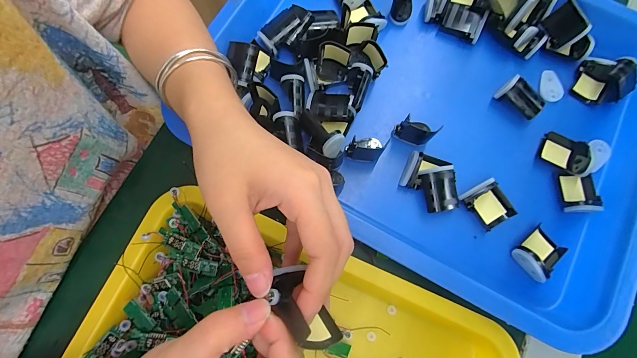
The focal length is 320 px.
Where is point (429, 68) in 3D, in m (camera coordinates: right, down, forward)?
(0.121, -0.121, 0.348)

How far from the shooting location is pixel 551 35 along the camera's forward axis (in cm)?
33.5

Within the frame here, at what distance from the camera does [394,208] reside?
31.1cm

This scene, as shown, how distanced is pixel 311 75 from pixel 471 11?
188 mm

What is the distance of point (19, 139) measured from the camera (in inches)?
7.90

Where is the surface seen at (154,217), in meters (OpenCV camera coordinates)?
(-0.138, 0.033, 0.269)

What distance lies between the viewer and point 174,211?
27.4 centimetres

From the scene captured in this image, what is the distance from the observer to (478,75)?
0.343 m

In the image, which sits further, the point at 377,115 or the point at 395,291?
the point at 377,115

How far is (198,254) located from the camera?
263 millimetres

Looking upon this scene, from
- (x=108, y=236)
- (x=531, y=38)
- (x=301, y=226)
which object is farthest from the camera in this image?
(x=531, y=38)

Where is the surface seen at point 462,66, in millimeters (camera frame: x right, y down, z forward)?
(158, -123, 349)

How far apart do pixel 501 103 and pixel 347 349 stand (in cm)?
28.7

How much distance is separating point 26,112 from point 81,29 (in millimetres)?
69

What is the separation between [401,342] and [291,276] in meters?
0.159

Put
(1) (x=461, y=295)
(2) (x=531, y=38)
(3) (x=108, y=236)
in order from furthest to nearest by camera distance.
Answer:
(2) (x=531, y=38) > (3) (x=108, y=236) > (1) (x=461, y=295)

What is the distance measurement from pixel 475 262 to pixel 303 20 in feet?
0.953

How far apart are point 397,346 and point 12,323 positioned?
0.314 meters

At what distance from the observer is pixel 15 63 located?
187 millimetres

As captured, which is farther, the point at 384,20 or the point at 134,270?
the point at 384,20

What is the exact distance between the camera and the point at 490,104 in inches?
13.23

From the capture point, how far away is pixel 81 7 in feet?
0.733

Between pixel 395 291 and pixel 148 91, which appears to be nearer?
pixel 395 291
